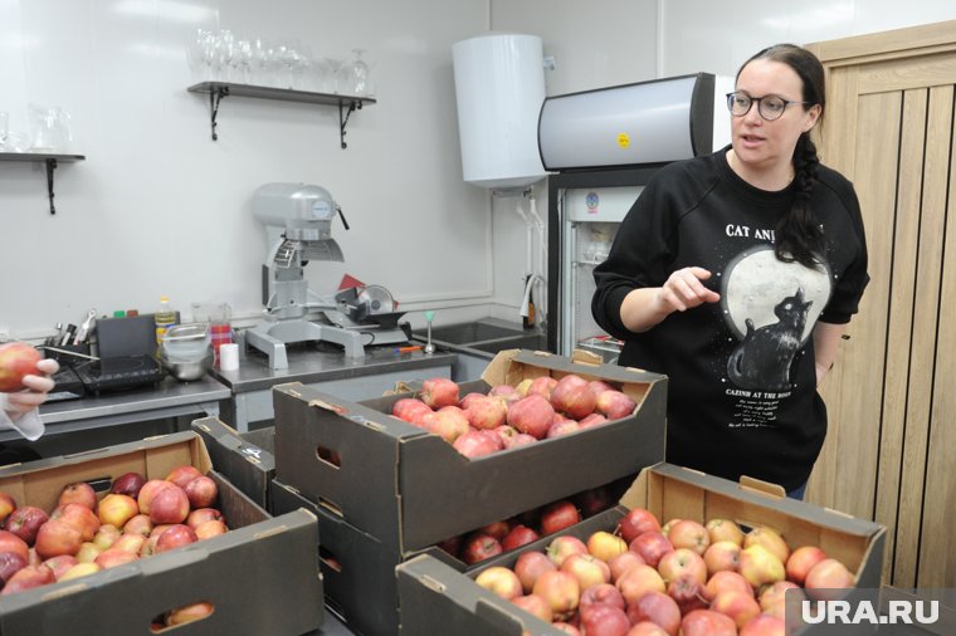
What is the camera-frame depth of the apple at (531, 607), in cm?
91.6
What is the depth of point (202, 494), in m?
1.273
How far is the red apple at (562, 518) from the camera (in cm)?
118.2
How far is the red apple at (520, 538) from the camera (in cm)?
112.2
